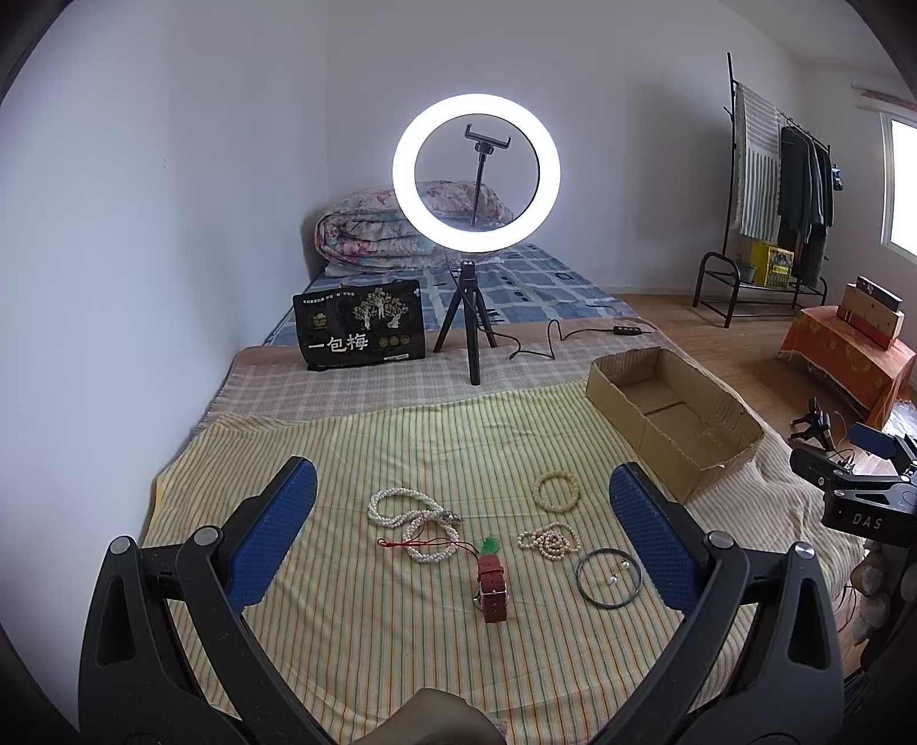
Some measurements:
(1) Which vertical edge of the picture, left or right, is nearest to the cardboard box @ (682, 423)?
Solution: right
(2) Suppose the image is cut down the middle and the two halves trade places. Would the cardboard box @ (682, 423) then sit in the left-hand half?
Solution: yes
